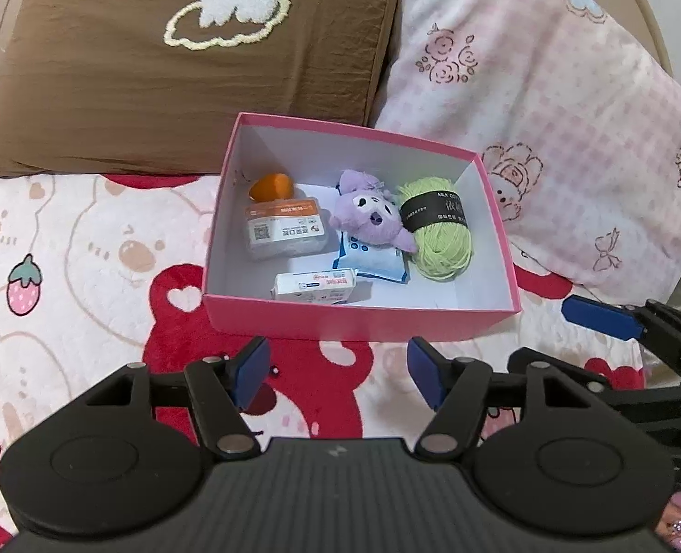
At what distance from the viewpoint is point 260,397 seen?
0.311 meters

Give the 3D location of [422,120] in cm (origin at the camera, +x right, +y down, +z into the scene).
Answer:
(9.8, -18.4, 37.3)

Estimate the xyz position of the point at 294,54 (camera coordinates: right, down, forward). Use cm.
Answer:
(-4.8, -23.6, 31.2)

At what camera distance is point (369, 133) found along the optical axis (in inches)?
13.91

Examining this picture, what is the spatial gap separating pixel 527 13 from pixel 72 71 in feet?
1.821

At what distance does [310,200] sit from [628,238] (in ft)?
1.573

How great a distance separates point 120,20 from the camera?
277mm

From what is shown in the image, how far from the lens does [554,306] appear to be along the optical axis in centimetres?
44.1

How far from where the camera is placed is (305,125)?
33.9cm

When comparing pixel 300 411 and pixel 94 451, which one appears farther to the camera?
pixel 300 411

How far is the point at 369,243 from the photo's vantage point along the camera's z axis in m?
0.384

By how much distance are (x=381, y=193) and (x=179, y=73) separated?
0.276m

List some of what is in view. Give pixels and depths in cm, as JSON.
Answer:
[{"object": "bed", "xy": [76, 235], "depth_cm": 33.1}, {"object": "pink box", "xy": [358, 317], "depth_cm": 28.3}, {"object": "purple plush", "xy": [371, 215], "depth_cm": 36.1}]

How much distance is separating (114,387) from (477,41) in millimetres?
420

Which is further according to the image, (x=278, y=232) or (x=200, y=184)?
(x=200, y=184)

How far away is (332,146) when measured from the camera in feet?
1.216

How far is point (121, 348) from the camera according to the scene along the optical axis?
0.969 ft

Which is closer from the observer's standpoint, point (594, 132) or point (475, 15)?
point (475, 15)
